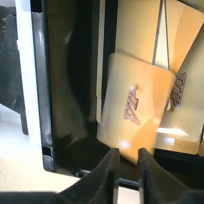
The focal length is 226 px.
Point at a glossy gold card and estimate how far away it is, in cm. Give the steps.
Pixel: (134, 102)
Edge pixels: (104, 101), (161, 118)
Size in pixels = sqrt((161 - 104)^2 + (118 - 101)^2) = 59 px
Actual size: about 5.1 cm
Distance = focal length * actual size / size in pixels = 226 * 5.1 / 59 = 19.5 cm
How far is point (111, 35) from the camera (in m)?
0.180
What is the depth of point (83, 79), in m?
0.175
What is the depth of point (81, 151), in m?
0.194
